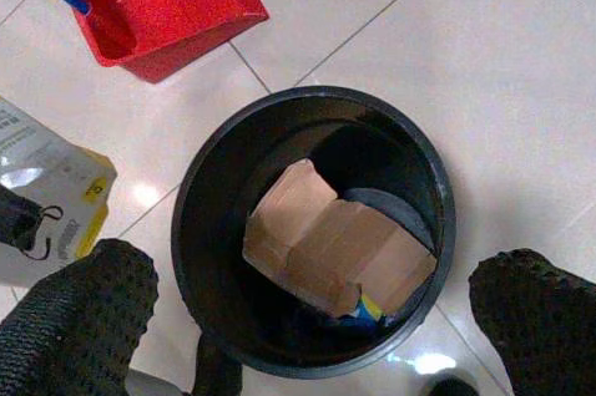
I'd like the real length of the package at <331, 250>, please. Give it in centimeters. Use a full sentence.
The estimated length of the package at <331, 250> is 20.4 cm.
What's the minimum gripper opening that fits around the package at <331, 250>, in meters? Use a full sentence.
Measured across, the package at <331, 250> comes to 0.132 m.
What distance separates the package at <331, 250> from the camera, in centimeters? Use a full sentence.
Along the camera's viewing axis, the package at <331, 250> is 59.8 cm out.
